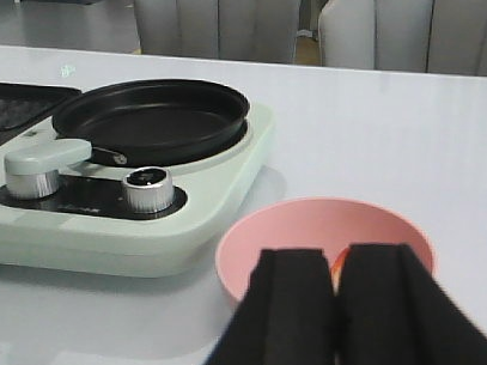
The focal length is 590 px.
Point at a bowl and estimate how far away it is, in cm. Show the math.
Pixel: (329, 224)
Opposite edges: (215, 258), (418, 227)
Span in pixels = sqrt((418 - 215)^2 + (258 - 227)^2) = 205 px
Actual span ≈ 13.5 cm
Distance = focal length * actual span / span in pixels = 590 * 13.5 / 205 = 38.9 cm
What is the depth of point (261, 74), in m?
0.879
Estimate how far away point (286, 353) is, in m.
0.081
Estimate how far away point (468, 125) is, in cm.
71.5
